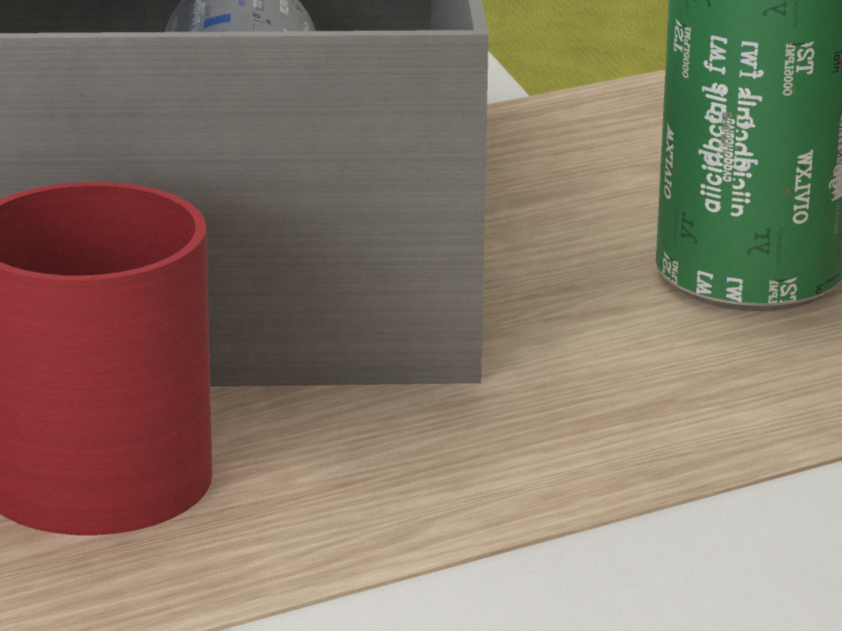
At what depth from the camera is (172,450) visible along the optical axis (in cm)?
83.9

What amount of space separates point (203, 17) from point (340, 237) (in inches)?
7.40

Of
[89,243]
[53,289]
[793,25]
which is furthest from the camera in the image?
[793,25]

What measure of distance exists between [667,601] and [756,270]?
0.189 meters

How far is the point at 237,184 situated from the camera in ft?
2.936

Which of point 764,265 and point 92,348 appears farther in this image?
point 764,265

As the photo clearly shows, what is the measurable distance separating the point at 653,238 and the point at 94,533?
280 mm

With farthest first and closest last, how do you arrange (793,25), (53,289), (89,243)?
(793,25) > (89,243) > (53,289)

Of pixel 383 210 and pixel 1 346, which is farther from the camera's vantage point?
pixel 383 210

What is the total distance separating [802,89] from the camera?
3.089 feet

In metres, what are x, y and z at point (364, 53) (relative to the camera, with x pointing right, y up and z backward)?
(-0.017, 0.080, -0.878)

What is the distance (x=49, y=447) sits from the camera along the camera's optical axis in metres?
0.828

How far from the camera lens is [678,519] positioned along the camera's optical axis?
85.4cm

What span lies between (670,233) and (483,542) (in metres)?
0.186

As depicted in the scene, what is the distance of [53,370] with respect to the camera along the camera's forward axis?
0.816 metres

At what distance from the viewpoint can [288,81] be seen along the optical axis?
881mm

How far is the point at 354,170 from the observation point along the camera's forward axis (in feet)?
2.935

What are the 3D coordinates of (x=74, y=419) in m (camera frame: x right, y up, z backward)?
(-0.100, -0.030, -0.823)

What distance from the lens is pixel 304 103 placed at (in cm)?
88.4

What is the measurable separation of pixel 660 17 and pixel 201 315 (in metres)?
2.802

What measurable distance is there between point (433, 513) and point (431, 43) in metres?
0.144

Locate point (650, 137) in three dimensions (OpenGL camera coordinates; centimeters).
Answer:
(9.0, 7.0, -112.0)
